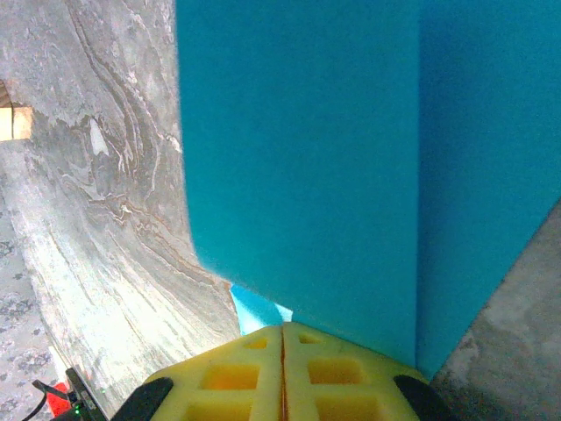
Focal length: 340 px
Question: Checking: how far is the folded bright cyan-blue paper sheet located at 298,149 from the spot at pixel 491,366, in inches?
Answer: 2.1

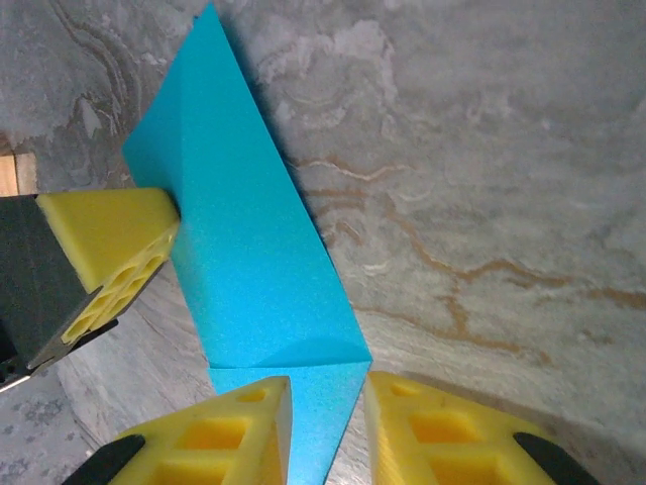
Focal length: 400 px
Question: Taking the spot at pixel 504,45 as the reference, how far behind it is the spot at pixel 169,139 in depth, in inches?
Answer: 3.0

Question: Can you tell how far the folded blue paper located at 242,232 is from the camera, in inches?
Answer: 4.9

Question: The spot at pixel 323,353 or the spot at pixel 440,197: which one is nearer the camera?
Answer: spot at pixel 440,197

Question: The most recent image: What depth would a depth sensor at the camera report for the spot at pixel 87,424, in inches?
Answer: 22.0

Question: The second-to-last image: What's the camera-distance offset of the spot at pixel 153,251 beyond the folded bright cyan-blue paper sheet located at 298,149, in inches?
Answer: 3.0

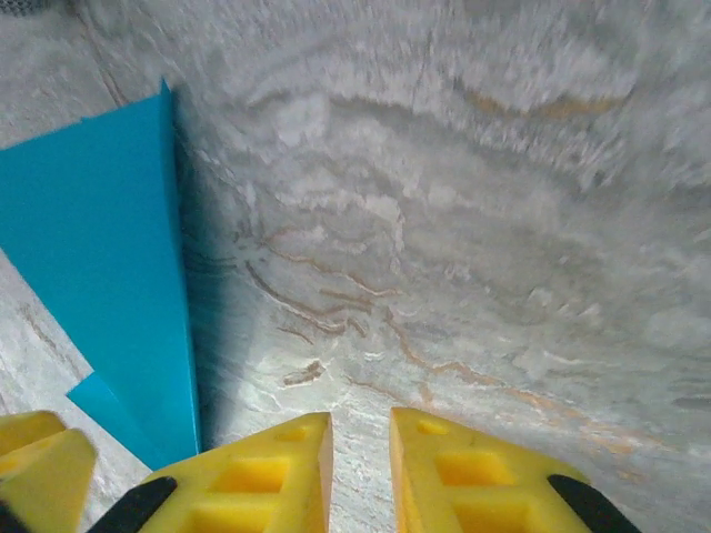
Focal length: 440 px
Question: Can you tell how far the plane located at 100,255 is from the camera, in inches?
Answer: 6.9

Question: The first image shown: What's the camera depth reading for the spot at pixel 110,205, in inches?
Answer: 6.9

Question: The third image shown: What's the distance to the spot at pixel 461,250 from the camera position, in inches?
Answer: 4.7

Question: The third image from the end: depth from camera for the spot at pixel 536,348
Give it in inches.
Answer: 2.0

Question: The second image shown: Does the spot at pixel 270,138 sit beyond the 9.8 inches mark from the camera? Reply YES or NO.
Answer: NO

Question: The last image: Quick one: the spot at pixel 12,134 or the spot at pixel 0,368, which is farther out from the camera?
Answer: spot at pixel 0,368

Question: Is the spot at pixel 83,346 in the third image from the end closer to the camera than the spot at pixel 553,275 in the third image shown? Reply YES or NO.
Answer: NO

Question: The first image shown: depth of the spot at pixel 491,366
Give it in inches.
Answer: 2.2

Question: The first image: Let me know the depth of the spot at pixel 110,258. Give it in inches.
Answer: 7.9

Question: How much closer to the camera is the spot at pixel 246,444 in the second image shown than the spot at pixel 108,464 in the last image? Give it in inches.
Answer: 9.8

